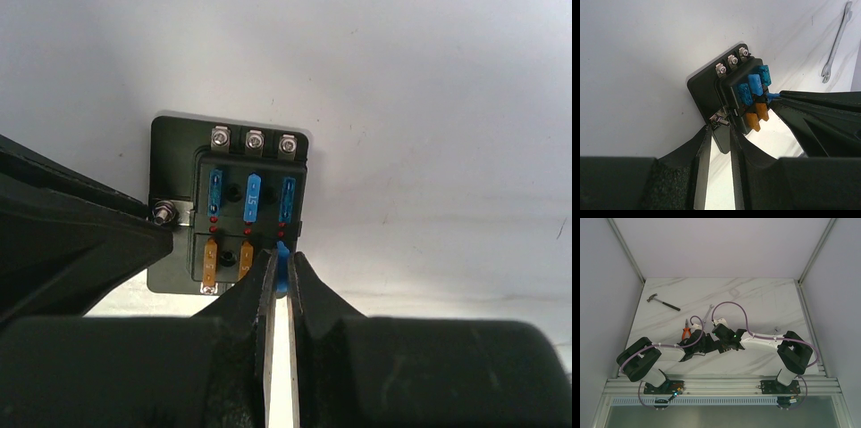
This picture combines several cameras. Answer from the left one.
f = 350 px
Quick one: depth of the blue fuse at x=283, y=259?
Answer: 13.0 cm
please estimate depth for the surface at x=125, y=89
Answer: 15.2 cm
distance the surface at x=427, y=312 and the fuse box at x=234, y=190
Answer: 13.7 cm
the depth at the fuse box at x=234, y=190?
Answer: 15.7 cm
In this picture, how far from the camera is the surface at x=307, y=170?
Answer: 17.3 cm
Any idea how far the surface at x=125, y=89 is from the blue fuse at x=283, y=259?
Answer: 10.2 cm
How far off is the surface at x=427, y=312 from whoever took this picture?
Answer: 20.8 cm
